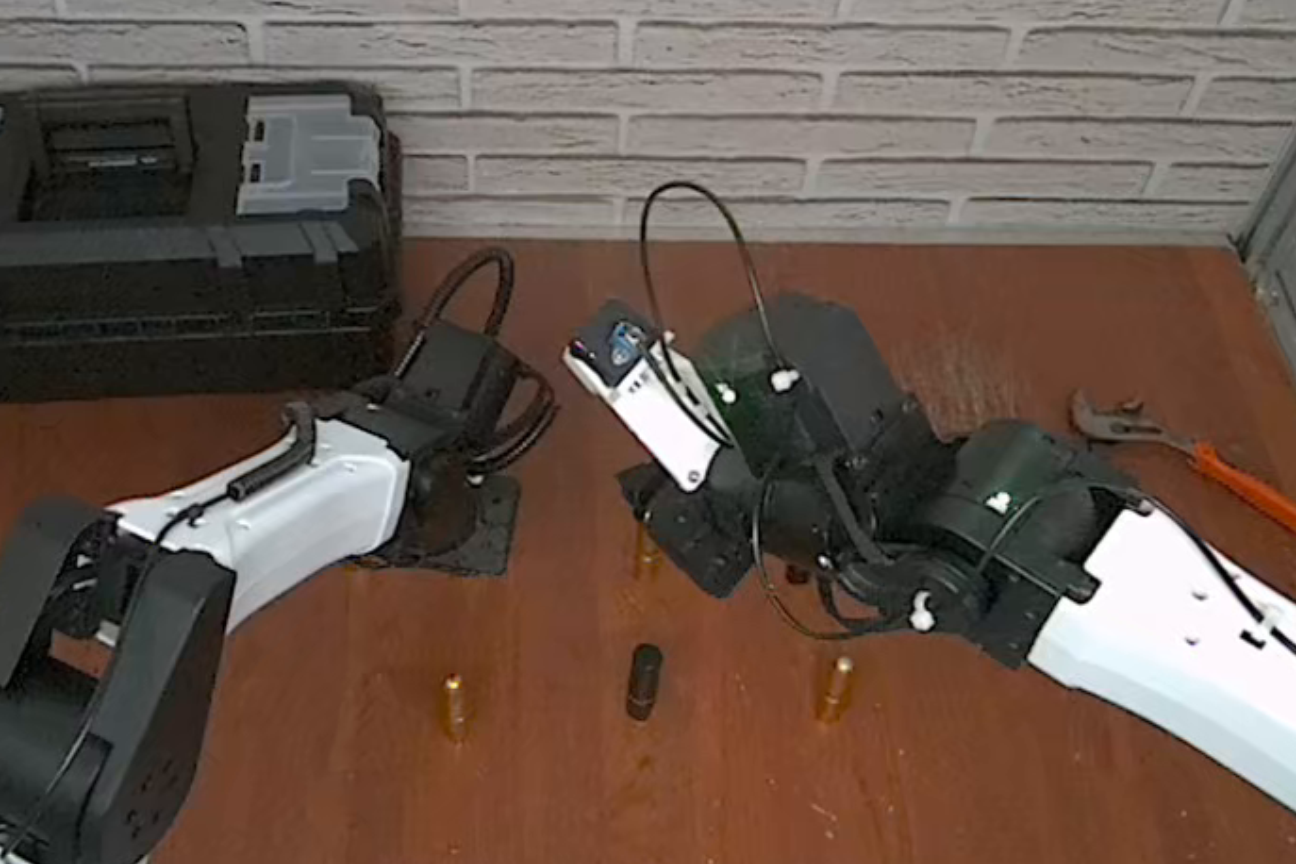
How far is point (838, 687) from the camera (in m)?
0.909
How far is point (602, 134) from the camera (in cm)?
119.3
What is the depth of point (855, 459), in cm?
53.3
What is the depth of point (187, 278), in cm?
99.3
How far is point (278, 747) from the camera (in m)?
0.929
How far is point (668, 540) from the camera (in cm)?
65.0
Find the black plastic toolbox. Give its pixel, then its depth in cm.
(136, 236), 98.2 cm
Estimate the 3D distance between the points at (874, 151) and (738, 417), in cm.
72.5
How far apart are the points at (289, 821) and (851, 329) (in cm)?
55.6
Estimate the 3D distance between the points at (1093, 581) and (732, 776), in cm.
48.4
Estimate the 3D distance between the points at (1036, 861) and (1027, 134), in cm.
61.7
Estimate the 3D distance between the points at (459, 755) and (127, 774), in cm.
45.0
